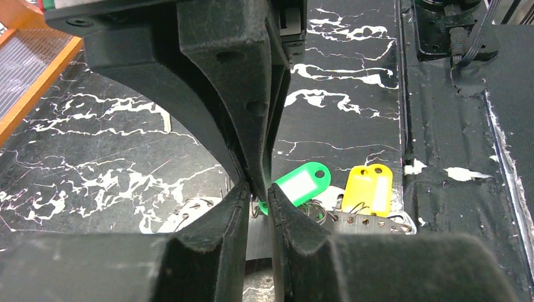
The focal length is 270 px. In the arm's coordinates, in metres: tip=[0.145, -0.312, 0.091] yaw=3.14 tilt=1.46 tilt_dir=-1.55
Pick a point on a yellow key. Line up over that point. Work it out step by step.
Yellow key: at (369, 182)
Spot straight below the gripper: (257, 186)
Error right in the picture ≈ 0.074 m
Error up in the picture ≈ 0.029 m
Picture right, in the arm's axes = (cos(yaw), sin(yaw)) = (cos(3.14), sin(3.14)) = (-1.000, 0.002)
Picture up, in the arm's axes = (-sin(yaw), cos(yaw)) = (-0.002, -1.000)
Move = error right × picture right + error up × picture up = 0.074 × (-1.000, 0.002) + 0.029 × (-0.002, -1.000) = (-0.074, -0.029) m
New position = tip + move = (0.145, -0.312) + (-0.074, -0.029) = (0.071, -0.341) m
Distance to move = √((-0.074)² + (-0.029)²) = 0.079 m
Lined up to begin with (within 0.02 m)? 0.079 ≥ 0.02, so no
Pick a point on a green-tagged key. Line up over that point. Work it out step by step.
Green-tagged key: at (306, 180)
Spot straight below the gripper: (257, 186)
Error right in the picture ≈ 0.027 m
Error up in the picture ≈ 0.011 m
Picture right, in the arm's axes = (cos(yaw), sin(yaw)) = (cos(3.14), sin(3.14)) = (-1.000, 0.002)
Picture up, in the arm's axes = (-sin(yaw), cos(yaw)) = (-0.002, -1.000)
Move = error right × picture right + error up × picture up = 0.027 × (-1.000, 0.002) + 0.011 × (-0.002, -1.000) = (-0.027, -0.011) m
New position = tip + move = (0.145, -0.312) + (-0.027, -0.011) = (0.118, -0.323) m
Distance to move = √((-0.027)² + (-0.011)²) = 0.029 m
Lined up to begin with (within 0.02 m)? 0.029 ≥ 0.02, so no
